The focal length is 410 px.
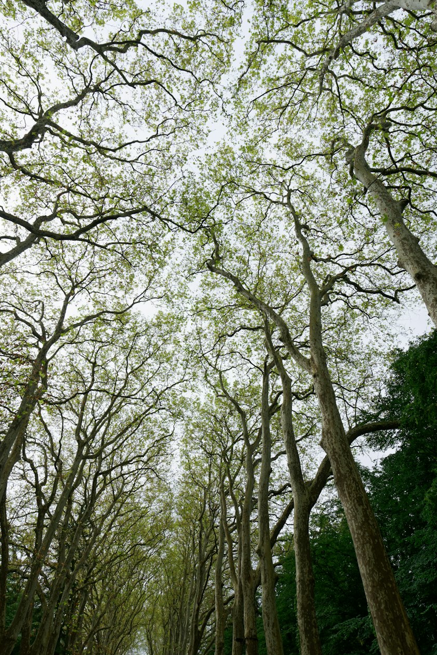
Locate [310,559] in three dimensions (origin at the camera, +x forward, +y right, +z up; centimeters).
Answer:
(702, 157, -392)

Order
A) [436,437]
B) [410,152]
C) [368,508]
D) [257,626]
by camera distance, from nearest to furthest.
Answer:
[368,508]
[410,152]
[436,437]
[257,626]

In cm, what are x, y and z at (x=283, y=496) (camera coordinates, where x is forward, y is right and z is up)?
(1524, 241, -623)

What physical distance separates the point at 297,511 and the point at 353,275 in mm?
6275

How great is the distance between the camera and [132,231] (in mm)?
10577

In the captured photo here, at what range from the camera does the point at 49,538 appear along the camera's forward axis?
31.9ft

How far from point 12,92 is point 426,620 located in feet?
50.1

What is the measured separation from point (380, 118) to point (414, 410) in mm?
5988

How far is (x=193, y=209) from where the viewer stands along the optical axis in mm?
10159

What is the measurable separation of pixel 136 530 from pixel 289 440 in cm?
1504

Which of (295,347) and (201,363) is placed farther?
(201,363)

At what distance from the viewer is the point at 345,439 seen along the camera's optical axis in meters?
6.11

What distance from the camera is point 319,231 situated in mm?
10975

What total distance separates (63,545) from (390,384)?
435 inches

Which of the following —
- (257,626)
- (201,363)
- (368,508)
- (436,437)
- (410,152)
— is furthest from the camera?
(257,626)

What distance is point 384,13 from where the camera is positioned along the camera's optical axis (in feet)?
18.2

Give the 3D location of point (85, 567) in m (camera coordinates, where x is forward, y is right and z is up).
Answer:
(16.34, -5.22, -9.41)

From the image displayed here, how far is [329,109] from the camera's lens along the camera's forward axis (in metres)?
9.40

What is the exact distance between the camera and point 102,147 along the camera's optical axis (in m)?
8.32

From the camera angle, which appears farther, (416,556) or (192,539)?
(192,539)

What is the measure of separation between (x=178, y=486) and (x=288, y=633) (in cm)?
764

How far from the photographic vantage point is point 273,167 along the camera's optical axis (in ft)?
35.1

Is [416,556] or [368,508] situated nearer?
[368,508]
